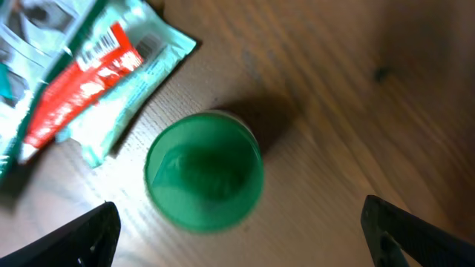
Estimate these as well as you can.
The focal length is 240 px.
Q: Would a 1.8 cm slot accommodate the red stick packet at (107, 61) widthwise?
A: nope
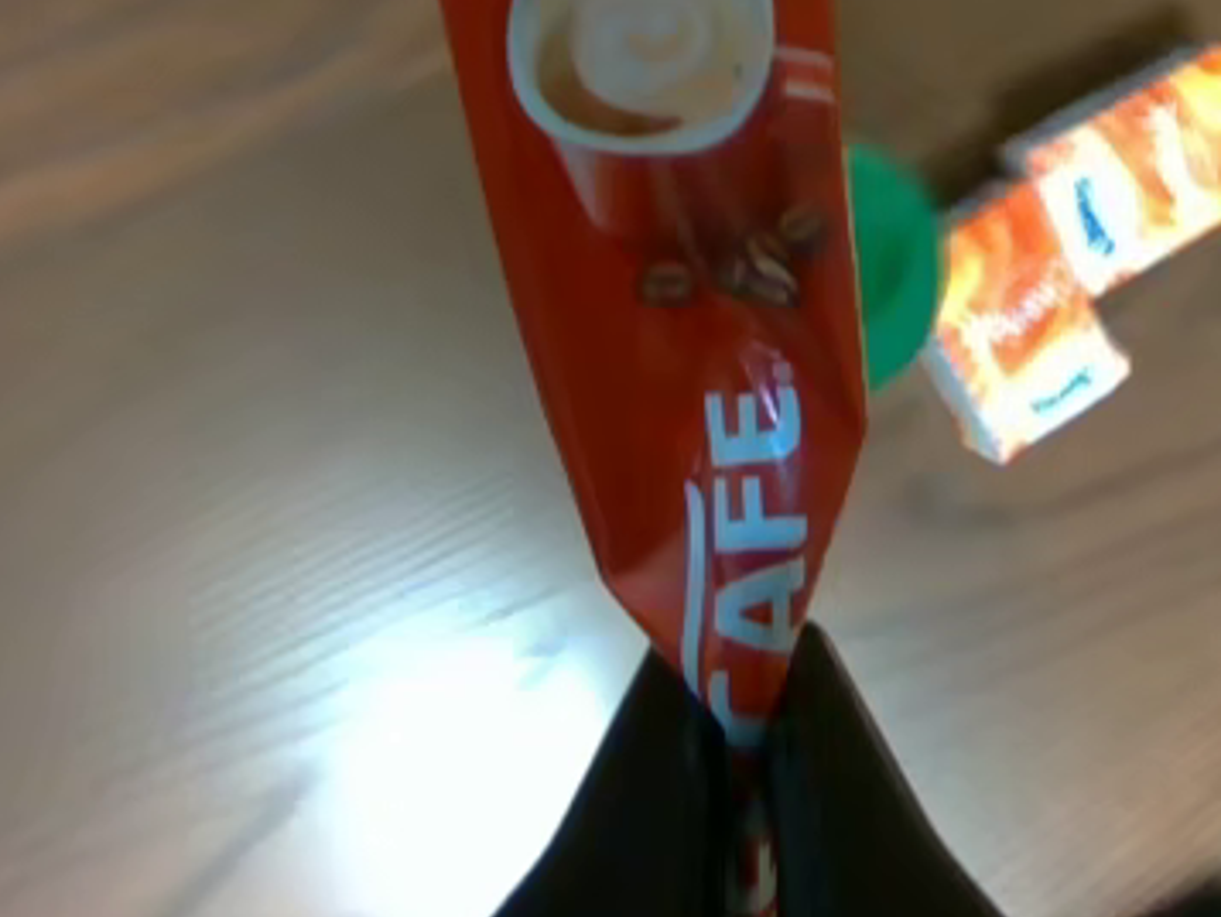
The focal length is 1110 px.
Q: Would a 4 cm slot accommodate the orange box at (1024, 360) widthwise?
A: nope
